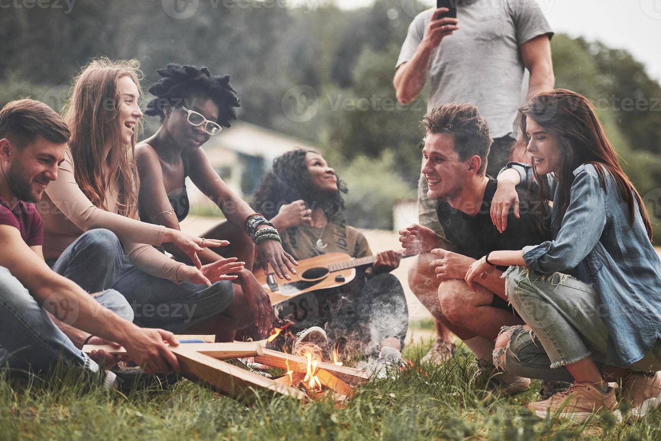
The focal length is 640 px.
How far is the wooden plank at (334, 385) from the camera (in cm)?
340.2
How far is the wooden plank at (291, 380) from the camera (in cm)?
347.9
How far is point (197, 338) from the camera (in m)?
3.857
